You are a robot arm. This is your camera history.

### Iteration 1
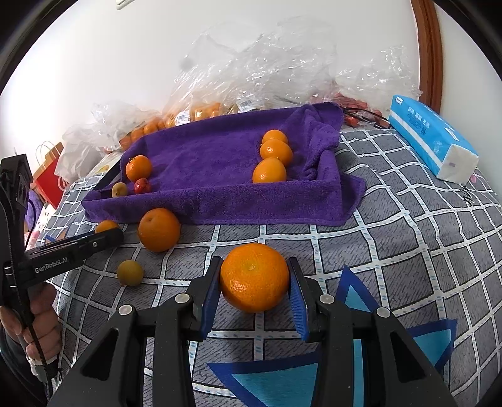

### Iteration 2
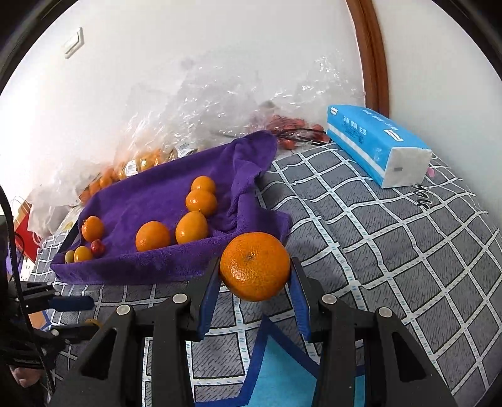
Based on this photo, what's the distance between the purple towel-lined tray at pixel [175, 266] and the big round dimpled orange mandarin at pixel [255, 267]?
Roughly 91 millimeters.
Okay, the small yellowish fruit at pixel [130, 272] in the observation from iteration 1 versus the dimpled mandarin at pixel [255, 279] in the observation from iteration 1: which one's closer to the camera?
The dimpled mandarin, I think.
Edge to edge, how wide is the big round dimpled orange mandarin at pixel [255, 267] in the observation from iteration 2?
I'd say 39 millimeters.
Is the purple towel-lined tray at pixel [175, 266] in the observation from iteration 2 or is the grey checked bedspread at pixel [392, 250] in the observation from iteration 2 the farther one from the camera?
The purple towel-lined tray is the more distant one.
